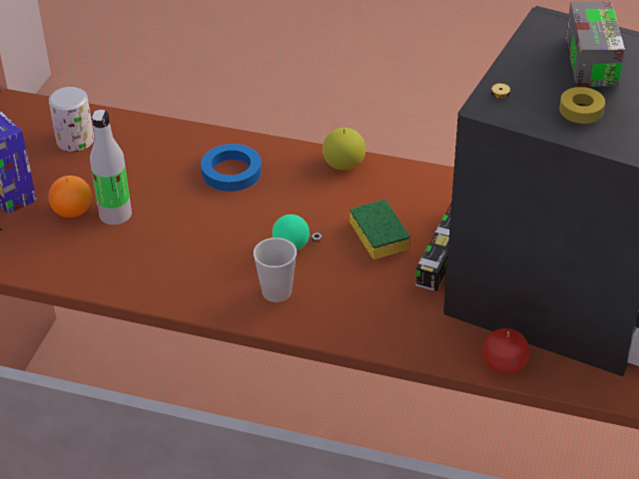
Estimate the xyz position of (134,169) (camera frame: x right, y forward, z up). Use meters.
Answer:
(-0.359, 2.569, 0.136)

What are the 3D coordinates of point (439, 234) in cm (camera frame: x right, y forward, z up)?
(21.4, 235.4, 1.0)

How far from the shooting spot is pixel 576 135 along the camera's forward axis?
76.46 inches

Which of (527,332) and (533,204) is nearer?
(533,204)

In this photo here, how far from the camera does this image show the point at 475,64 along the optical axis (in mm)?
4021

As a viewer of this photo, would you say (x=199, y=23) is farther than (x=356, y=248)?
Yes

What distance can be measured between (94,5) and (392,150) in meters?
1.204

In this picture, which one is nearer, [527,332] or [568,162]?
[568,162]

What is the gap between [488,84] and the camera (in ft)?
6.683

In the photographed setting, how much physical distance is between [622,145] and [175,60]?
7.691ft

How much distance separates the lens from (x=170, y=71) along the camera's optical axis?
13.171 feet

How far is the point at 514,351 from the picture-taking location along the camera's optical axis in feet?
6.969

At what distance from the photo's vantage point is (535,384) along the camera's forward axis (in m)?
2.153

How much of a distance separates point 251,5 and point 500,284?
7.641 feet

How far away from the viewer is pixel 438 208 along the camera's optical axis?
2.474 m

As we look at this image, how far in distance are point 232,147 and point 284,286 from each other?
41.6 cm

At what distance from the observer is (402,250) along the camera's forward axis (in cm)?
238.5

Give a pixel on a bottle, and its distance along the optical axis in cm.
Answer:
(109,173), 236.8 cm
